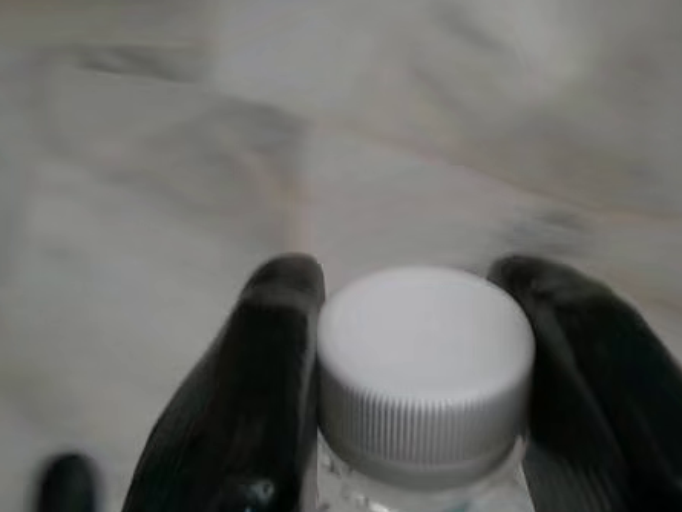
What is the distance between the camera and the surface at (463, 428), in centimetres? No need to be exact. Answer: about 7 centimetres
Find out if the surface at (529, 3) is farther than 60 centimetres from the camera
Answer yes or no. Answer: yes
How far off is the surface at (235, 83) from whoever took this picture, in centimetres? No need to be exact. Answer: about 83 centimetres
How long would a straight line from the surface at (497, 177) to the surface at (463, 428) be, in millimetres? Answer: about 791 millimetres
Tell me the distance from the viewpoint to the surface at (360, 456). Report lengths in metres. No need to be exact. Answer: about 0.07 metres
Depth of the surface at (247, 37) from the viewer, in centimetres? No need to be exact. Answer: about 83 centimetres
